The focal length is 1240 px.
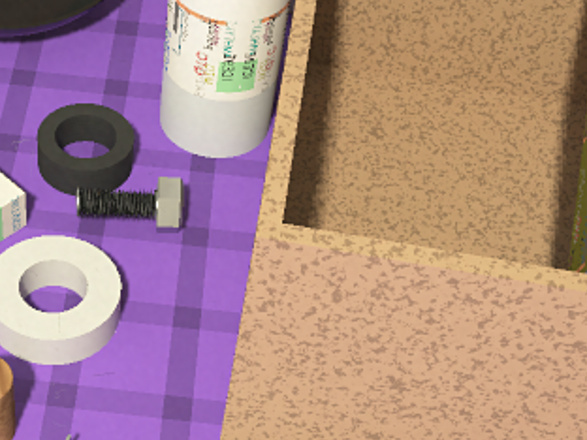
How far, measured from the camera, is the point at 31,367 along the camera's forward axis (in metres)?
0.554

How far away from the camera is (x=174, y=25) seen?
617mm

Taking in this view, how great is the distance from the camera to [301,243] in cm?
39.7

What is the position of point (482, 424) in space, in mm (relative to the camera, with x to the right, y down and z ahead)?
(68, 74, 455)

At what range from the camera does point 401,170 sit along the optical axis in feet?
2.197

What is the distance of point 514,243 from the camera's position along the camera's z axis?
0.644 meters

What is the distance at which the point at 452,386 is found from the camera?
44.1 cm

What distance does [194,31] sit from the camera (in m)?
0.606

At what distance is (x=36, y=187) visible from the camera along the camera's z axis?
2.067 feet

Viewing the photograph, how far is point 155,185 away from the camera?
64.2 centimetres
